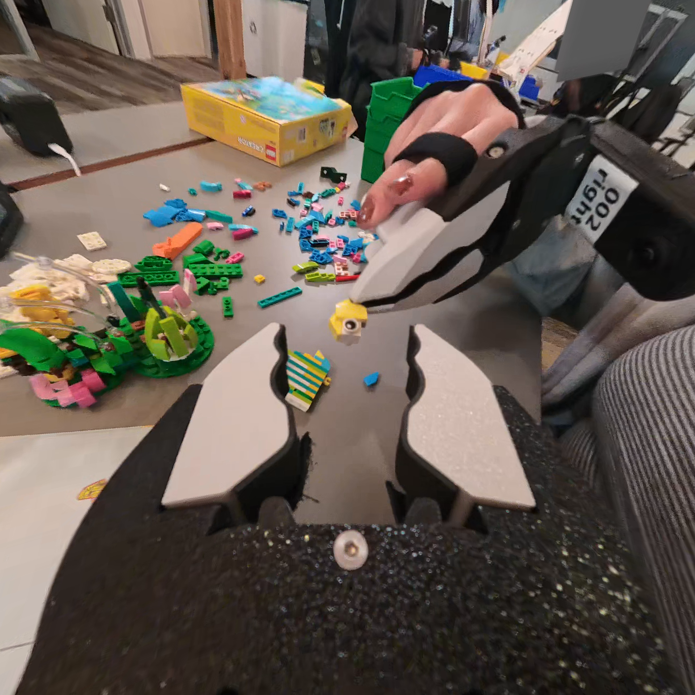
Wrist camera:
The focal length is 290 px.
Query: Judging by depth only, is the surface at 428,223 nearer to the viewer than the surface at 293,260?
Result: Yes
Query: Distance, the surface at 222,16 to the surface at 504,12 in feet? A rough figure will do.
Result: Around 16 feet
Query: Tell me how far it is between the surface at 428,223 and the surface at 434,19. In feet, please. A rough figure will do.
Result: Around 13 feet
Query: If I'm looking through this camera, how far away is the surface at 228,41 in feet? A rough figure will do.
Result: Around 9 feet
